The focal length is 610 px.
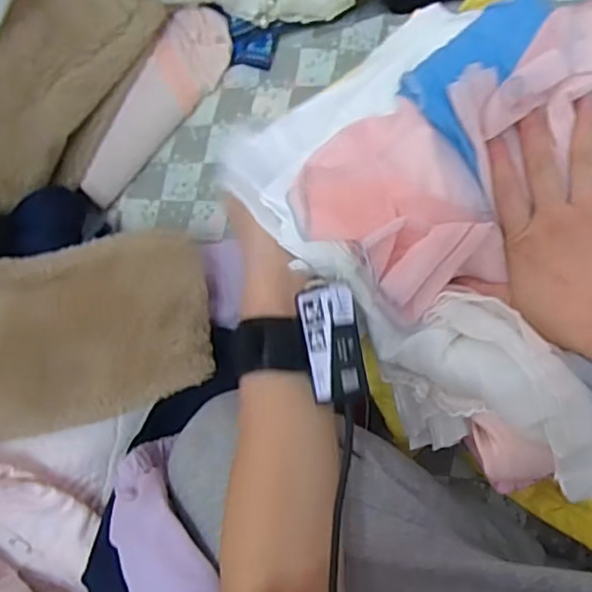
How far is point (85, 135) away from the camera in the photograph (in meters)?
0.621

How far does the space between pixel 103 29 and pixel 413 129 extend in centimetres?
33.1

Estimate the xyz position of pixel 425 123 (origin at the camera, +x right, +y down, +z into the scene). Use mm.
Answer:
(88, -109, 402)

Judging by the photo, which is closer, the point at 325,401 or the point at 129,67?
the point at 325,401

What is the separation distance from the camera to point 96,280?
19.23 inches

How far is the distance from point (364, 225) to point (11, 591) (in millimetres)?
353

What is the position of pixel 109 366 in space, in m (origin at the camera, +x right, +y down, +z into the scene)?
(-0.132, 0.056, 0.469)

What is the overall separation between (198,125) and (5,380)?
0.319 m

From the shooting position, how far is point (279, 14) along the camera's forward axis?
61.7cm

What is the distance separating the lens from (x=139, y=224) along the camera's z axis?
0.663 m

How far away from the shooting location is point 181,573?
0.404 meters

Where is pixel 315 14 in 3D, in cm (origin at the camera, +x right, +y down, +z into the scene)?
(2.6, -25.3, 59.8)

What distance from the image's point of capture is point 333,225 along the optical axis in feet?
1.245

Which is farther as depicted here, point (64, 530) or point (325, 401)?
point (64, 530)

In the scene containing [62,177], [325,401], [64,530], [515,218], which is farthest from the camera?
[62,177]

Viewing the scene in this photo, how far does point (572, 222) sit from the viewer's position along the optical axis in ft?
1.203

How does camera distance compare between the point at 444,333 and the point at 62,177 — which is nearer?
the point at 444,333

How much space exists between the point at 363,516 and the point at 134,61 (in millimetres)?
466

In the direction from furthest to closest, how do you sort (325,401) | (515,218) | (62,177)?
(62,177), (515,218), (325,401)

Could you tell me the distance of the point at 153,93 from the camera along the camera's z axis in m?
0.643

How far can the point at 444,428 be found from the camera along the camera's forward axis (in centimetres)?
41.6

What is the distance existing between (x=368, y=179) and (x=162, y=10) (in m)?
0.343

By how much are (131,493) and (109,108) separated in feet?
1.213
